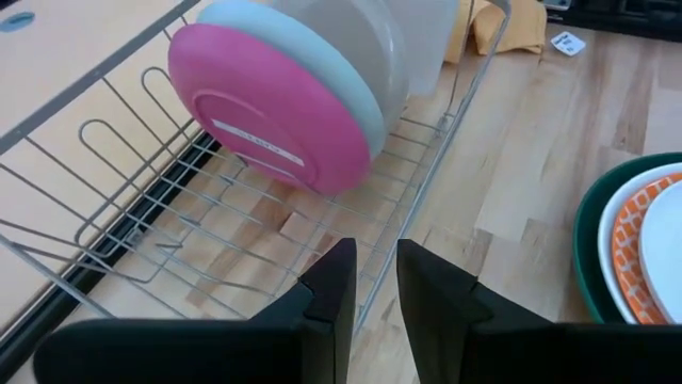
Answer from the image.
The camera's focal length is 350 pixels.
In the wrist camera view, aligning the jaws with the magenta pink plate @ (x=272, y=107) takes a move of 6.2 cm left and 3.0 cm up.
In the left-right direction, the orange-patterned plate @ (x=628, y=230) is displaced from the claw by 22.4 cm right.
Projected onto the approach axis, the distance from the fingertips to the orange-patterned plate @ (x=628, y=230) comes to 15.9 cm.
